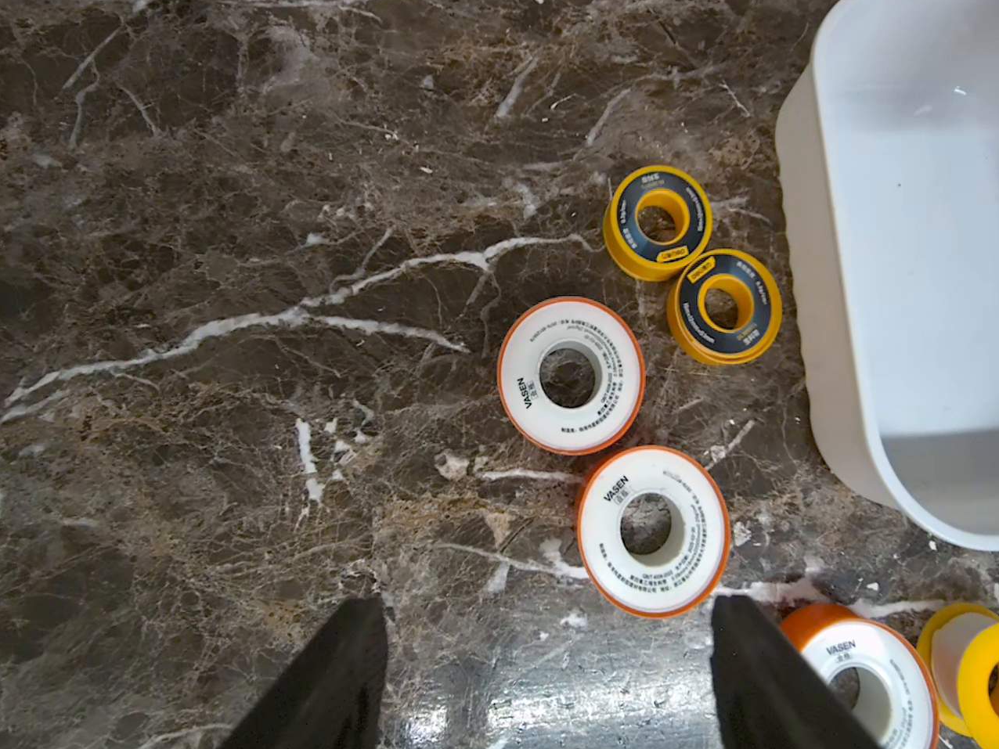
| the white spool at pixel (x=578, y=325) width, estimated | 0.071 m |
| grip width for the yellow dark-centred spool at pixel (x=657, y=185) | 0.059 m |
